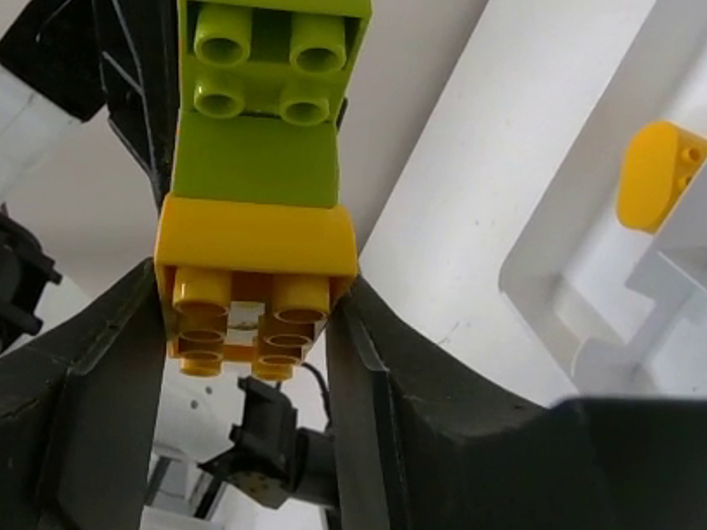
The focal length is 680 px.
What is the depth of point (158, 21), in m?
0.183
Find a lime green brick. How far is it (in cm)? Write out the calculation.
Location: (271, 35)
Opposite edges: (180, 77), (344, 93)
Size in the image = √((344 − 180)² + (93 − 77)²) = 165 px
True size ≈ 3.0 cm
Depth = focal length × true size ÷ size in the image = 680 × 3.0 ÷ 165 = 12.4 cm
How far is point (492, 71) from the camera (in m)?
0.669
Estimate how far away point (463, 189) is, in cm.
63.8
